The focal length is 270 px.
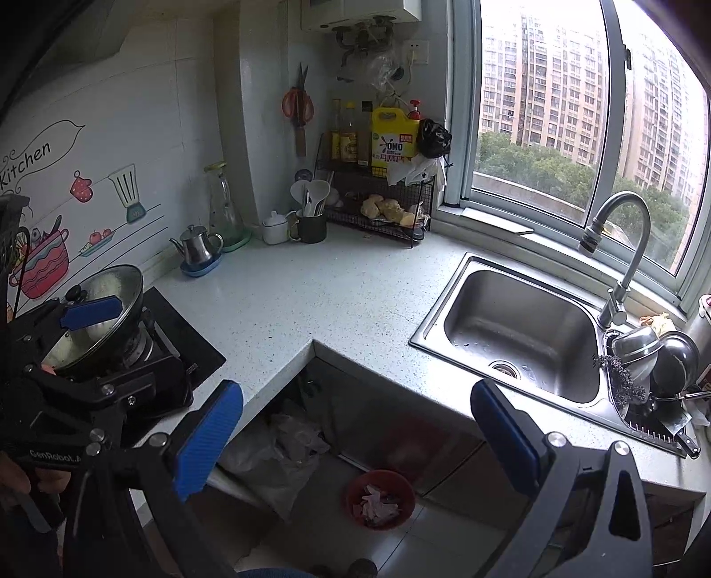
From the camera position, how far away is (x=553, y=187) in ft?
2.007

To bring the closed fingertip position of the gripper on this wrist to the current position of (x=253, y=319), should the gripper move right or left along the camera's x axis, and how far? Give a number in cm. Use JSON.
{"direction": "left", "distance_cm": 21.2}

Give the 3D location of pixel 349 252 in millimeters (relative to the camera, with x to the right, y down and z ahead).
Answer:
(-24, -131, 704)

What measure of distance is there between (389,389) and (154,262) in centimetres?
71.5

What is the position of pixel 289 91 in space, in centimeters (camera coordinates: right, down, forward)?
(-19.8, -59.3, 56.9)

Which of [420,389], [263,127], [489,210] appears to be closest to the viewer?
[420,389]

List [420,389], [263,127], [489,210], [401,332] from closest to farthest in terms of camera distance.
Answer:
[420,389]
[401,332]
[263,127]
[489,210]

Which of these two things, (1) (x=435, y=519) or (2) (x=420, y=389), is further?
(1) (x=435, y=519)

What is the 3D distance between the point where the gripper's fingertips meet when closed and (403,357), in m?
0.324

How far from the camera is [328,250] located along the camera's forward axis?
711 millimetres

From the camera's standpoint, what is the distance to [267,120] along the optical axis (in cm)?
59.6

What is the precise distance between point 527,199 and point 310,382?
2.705 feet

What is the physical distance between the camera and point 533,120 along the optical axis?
52.8cm

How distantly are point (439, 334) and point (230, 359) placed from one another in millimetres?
379

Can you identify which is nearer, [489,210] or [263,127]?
[263,127]

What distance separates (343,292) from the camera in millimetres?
574

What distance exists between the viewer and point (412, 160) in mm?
618

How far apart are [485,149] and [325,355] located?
0.753 m

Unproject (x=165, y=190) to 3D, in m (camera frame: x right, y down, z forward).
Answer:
(-0.535, -0.307, 0.558)

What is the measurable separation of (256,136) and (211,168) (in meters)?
0.151

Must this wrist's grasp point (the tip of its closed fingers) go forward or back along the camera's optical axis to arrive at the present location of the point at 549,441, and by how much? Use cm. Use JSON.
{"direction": "back", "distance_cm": 6.7}

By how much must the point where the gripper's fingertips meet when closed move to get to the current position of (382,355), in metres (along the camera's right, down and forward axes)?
(0.038, 0.054, 0.314)

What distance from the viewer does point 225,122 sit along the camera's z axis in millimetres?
578

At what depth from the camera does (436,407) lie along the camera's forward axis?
1.230 feet

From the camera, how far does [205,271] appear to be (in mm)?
621

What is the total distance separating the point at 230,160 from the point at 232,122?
4.83 inches
